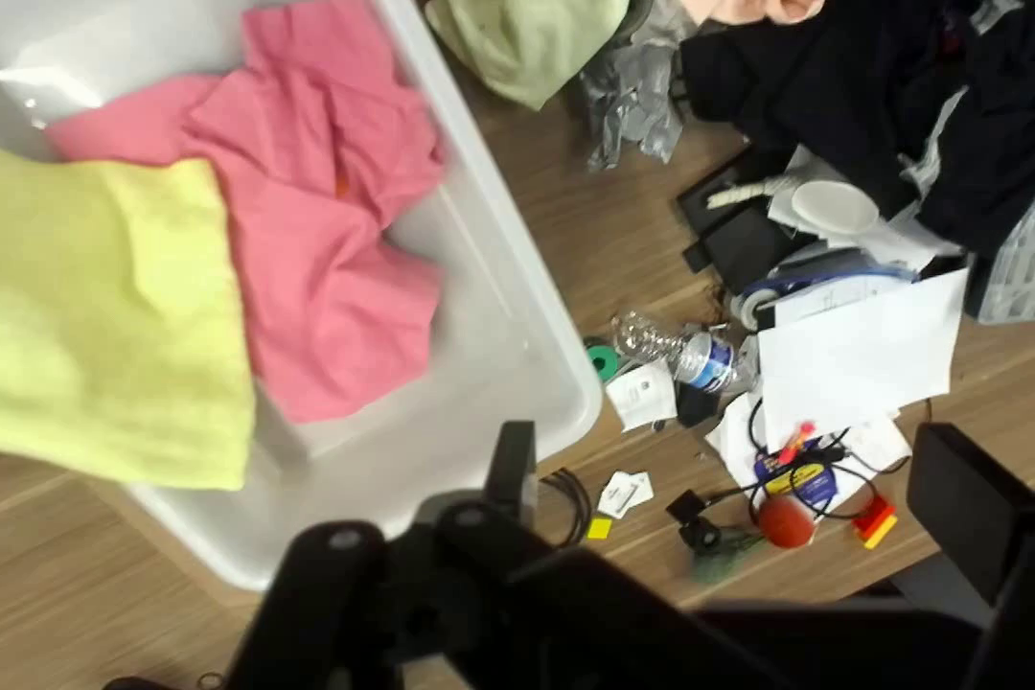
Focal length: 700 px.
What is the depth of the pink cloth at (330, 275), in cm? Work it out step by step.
Physical span ≈ 21.0 cm
Edge pixels: (212, 75), (397, 387)
Apparent span = √((397 − 212)² + (387 − 75)²) = 363 px
Depth = focal length × physical span ÷ apparent span = 700 × 21.0 ÷ 363 = 40.5 cm
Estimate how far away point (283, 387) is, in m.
0.44
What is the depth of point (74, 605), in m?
0.81
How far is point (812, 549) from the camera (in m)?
1.11
